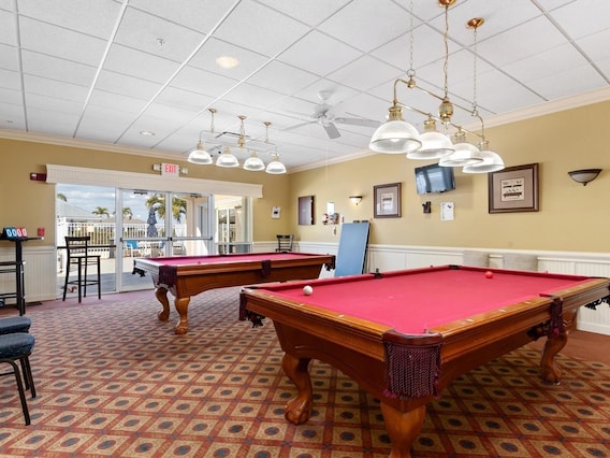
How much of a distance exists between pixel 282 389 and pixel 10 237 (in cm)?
482

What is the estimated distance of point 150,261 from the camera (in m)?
4.32

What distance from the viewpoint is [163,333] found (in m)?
3.96

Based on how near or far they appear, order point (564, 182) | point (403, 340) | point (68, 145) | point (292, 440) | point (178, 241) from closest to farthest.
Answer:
point (403, 340), point (292, 440), point (564, 182), point (68, 145), point (178, 241)

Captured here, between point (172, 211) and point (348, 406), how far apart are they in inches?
229

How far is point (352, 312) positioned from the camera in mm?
1803

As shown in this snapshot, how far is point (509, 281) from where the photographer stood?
9.55 feet

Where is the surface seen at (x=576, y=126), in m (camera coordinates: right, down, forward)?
(3.15, -1.19, 3.87)

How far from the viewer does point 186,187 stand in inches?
279

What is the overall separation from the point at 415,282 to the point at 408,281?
0.07m

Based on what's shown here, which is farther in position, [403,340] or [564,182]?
[564,182]

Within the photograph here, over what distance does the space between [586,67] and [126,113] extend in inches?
206

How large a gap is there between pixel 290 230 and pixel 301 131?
3.53 m

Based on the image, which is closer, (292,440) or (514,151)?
(292,440)

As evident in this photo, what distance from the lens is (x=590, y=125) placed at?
376 centimetres

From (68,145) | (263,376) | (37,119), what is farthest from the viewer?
(68,145)

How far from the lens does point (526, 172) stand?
13.9 feet

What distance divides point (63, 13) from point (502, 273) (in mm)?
4227

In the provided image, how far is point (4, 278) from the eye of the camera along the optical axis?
17.9 ft

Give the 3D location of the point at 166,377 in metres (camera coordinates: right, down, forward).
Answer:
(-1.10, 1.19, 2.79)

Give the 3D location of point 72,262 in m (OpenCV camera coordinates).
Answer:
(-3.90, 0.57, 5.92)

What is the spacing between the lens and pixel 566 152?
3939 millimetres
